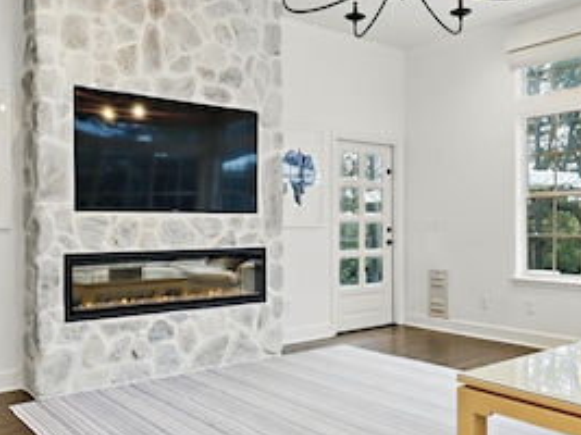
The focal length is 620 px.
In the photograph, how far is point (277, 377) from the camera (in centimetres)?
434

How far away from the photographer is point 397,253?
256 inches

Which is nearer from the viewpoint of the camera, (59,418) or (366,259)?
(59,418)

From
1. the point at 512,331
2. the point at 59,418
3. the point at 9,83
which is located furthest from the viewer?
the point at 512,331

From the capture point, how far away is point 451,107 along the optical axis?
6.02 m

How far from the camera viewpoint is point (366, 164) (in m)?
6.34

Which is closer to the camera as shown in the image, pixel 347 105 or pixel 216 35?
pixel 216 35

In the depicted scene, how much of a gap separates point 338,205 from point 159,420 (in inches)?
120

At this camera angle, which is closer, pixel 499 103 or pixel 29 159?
pixel 29 159

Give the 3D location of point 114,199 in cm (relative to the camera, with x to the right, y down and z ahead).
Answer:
(-120, -13, 435)

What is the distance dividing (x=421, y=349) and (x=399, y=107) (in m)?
2.63

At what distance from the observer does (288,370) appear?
4.52 m

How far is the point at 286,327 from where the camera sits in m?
5.62

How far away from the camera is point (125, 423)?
3.47m

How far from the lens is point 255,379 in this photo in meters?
4.30

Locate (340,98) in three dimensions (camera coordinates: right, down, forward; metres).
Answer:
(0.51, -1.17, 6.02)

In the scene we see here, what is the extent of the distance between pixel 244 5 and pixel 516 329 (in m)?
3.64

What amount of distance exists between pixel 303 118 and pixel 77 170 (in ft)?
7.45

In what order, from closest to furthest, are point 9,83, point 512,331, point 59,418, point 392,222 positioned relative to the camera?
1. point 59,418
2. point 9,83
3. point 512,331
4. point 392,222

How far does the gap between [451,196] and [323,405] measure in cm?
304

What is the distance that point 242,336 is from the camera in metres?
4.91

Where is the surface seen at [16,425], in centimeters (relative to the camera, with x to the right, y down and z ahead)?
(-150, 115, 352)

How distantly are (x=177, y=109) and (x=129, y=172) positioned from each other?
0.62 m
